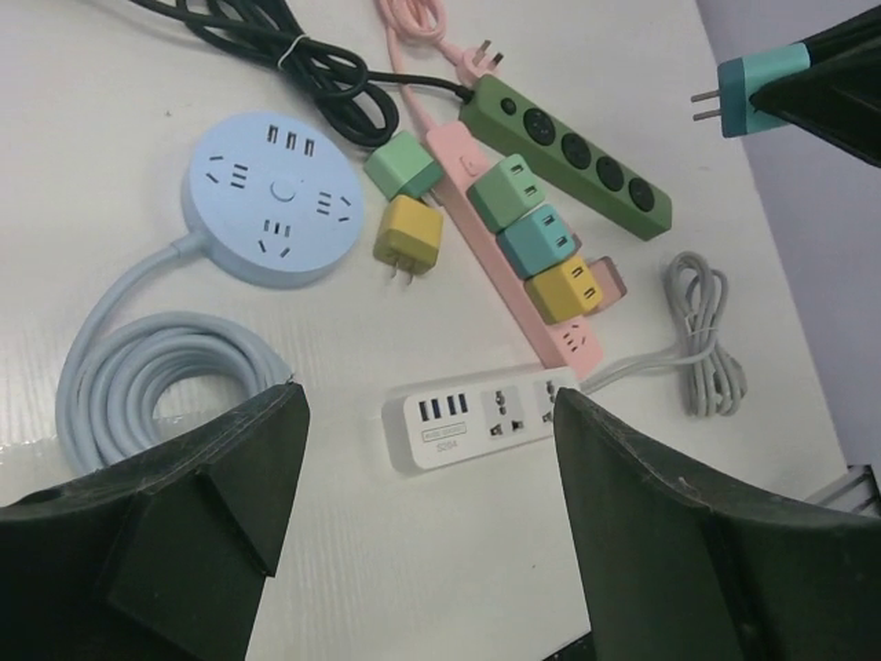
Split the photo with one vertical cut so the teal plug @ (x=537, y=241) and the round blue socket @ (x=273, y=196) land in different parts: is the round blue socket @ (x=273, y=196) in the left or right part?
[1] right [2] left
2
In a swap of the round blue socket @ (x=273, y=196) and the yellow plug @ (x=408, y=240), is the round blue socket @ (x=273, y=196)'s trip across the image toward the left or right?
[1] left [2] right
2
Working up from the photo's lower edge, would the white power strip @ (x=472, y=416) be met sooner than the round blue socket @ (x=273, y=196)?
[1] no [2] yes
2
